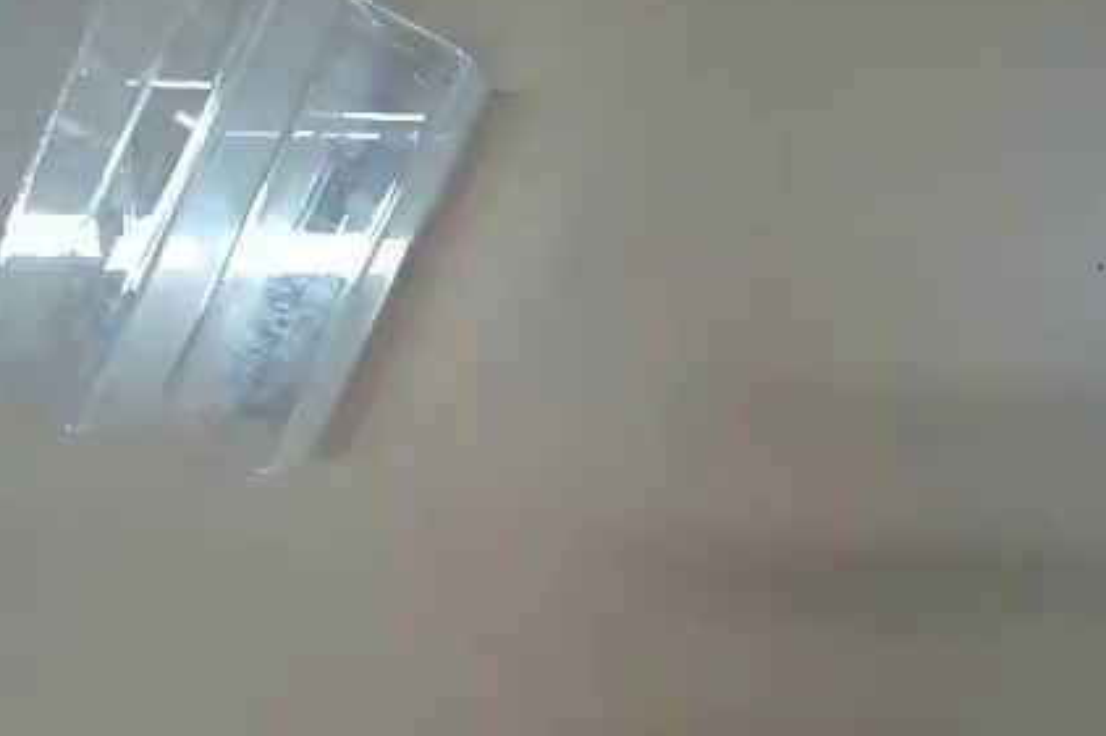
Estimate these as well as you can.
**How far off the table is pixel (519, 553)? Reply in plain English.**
Its height is 0.0 cm.

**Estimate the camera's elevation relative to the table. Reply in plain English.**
The camera is at 56.0 cm.

